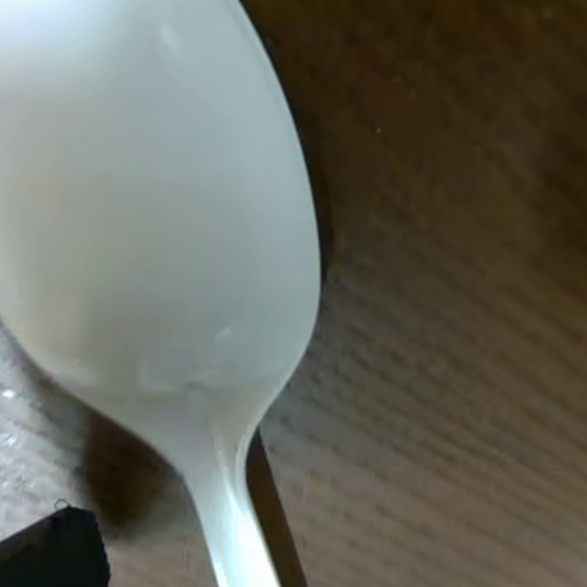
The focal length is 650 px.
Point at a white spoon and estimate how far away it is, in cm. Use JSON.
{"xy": [123, 155], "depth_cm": 6.8}
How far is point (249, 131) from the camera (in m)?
0.066
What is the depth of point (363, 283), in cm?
7.8
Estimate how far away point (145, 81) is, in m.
0.064
